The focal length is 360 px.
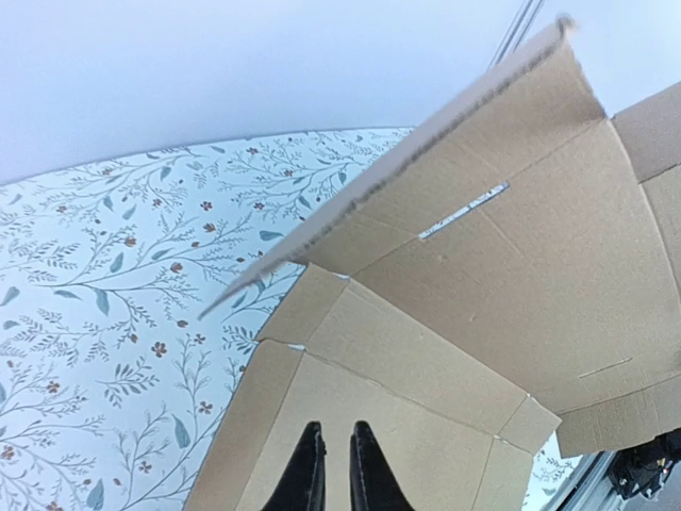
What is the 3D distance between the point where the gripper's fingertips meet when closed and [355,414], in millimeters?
180

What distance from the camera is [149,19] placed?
0.35 meters

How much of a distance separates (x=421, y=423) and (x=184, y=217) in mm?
377

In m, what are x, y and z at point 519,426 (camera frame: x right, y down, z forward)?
(0.189, 0.183, 0.314)

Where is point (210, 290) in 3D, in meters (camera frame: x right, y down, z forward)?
(-0.147, 0.046, 0.401)

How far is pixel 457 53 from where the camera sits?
644mm

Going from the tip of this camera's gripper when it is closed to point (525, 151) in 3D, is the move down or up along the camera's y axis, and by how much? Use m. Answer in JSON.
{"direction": "up", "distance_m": 0.095}

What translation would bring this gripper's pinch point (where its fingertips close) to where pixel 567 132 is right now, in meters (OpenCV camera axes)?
(0.096, -0.102, 0.033)

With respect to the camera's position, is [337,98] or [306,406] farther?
[337,98]

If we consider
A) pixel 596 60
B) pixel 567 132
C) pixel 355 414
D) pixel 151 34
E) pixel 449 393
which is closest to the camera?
pixel 567 132

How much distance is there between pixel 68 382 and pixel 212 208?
0.29 meters

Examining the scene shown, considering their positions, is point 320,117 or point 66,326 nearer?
point 66,326

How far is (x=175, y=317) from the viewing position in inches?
14.49

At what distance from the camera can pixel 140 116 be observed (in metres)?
0.46

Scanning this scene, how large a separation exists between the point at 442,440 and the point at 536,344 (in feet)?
0.41

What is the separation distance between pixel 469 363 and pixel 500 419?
90mm

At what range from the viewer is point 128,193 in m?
0.45

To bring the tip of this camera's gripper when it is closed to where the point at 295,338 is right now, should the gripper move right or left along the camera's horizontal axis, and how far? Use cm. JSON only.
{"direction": "left", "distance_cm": 2.8}

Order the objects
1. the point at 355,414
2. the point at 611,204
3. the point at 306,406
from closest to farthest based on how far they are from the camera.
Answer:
the point at 611,204
the point at 306,406
the point at 355,414

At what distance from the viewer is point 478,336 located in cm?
25.8

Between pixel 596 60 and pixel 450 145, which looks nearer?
pixel 450 145

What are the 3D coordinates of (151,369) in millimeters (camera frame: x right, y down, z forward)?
(-190, 123, 325)

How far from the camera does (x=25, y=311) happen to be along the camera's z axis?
306 mm

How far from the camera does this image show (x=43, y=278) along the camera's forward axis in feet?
1.10

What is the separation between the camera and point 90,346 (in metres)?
0.32

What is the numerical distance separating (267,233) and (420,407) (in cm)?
29.6

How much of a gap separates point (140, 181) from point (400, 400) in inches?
17.56
